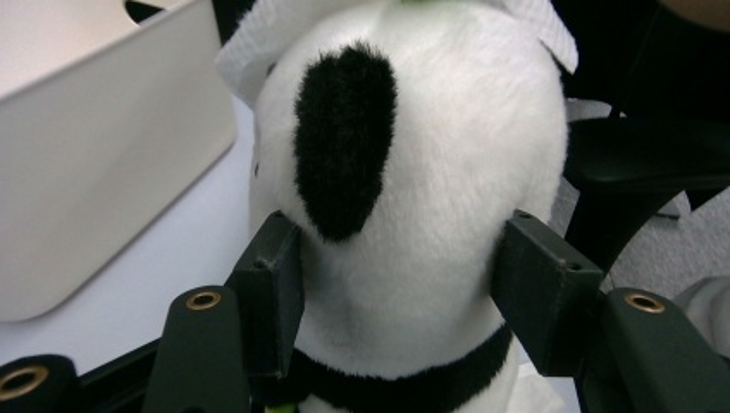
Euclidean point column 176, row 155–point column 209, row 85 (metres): 0.065
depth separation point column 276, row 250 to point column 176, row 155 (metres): 0.226
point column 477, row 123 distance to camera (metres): 0.092
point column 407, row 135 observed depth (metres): 0.089
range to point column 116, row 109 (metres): 0.237
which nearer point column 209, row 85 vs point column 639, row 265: point column 209, row 85
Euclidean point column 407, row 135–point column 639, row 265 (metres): 1.318
